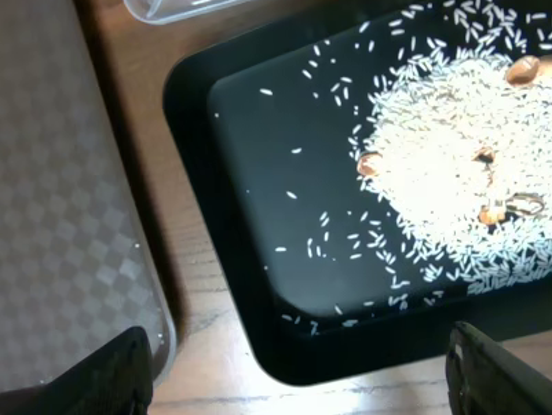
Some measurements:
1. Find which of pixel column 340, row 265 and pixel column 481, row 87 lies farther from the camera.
Pixel column 340, row 265.
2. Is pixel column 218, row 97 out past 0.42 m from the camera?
No.
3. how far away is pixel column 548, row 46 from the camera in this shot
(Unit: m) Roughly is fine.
About 0.22 m.
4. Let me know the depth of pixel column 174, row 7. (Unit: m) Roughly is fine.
About 0.26 m.
